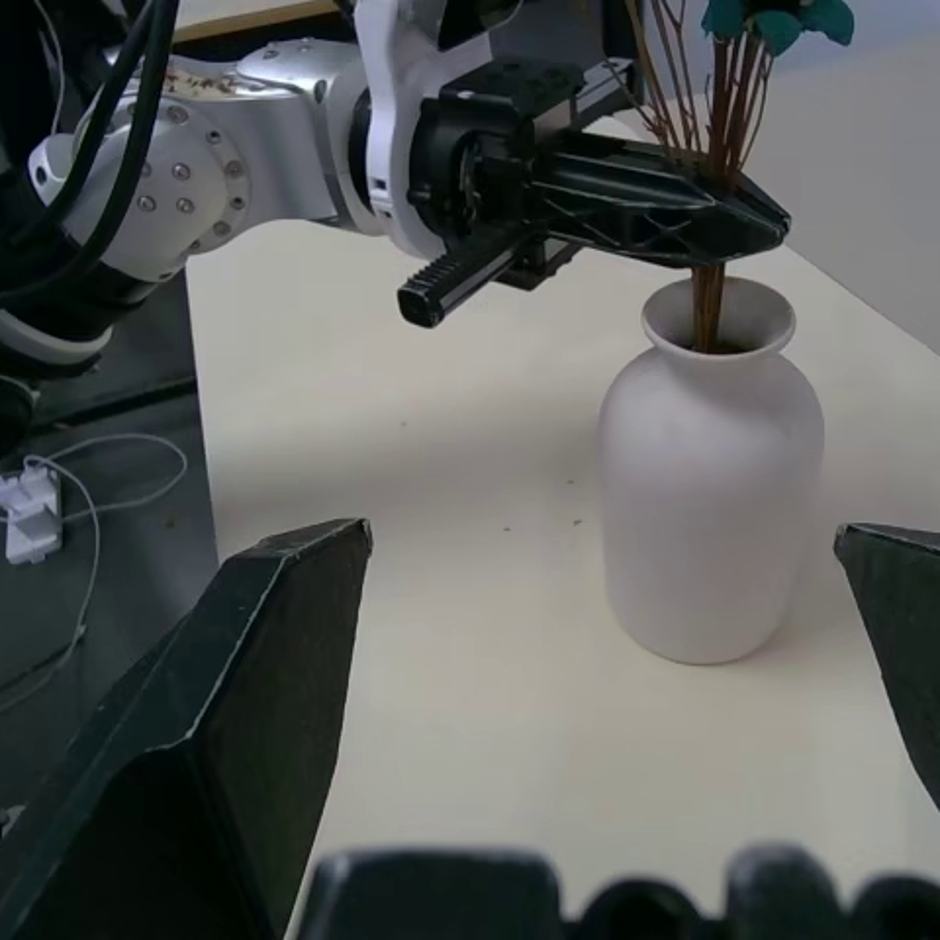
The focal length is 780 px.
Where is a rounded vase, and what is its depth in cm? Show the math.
Pixel: (713, 498)
Edges: (598, 471), (819, 471)
Apparent size = 819 - 598 = 221 px
Physical size ≈ 7.5 cm
Distance = focal length * physical size / apparent size = 780 * 7.5 / 221 = 26.5 cm
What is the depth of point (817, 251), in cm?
53.4
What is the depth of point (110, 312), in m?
0.290
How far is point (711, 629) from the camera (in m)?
0.291
